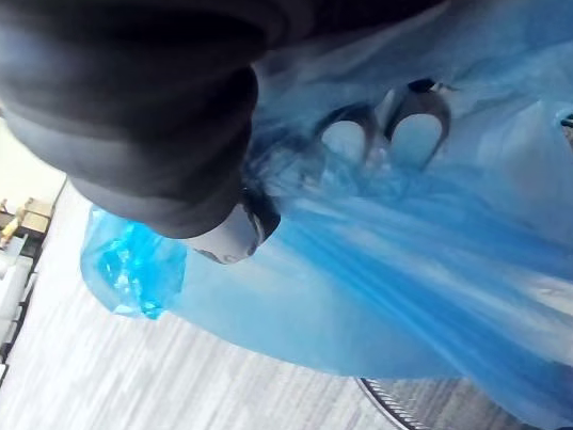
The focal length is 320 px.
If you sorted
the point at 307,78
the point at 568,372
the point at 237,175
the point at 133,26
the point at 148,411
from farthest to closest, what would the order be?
1. the point at 148,411
2. the point at 568,372
3. the point at 307,78
4. the point at 237,175
5. the point at 133,26

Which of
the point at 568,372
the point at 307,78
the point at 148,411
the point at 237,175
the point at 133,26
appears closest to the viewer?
the point at 133,26

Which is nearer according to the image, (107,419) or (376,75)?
(376,75)

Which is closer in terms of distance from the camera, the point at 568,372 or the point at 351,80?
the point at 351,80

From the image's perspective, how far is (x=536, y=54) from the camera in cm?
12.0

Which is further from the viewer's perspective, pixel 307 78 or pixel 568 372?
pixel 568 372

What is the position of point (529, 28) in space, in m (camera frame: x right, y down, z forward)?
(0.085, -0.065, 0.112)

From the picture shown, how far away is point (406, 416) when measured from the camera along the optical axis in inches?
10.35

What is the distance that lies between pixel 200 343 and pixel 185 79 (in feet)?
3.237

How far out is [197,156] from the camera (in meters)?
0.060

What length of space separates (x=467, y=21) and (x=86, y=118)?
0.380 ft

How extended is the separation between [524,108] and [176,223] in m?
0.205

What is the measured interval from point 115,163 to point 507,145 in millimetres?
208

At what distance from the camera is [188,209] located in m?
0.075

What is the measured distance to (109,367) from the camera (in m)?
1.332

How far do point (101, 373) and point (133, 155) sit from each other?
5.422 ft

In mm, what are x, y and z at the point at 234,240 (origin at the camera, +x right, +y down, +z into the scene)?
(-17, 8, 106)

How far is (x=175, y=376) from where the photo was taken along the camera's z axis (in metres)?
0.954

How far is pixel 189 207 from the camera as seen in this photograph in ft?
0.237

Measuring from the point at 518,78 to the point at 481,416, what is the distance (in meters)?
0.222

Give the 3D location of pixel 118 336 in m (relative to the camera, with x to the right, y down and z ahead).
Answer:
(-0.725, 0.525, 1.391)

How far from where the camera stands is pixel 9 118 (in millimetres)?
50

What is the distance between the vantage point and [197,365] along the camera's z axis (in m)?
0.898
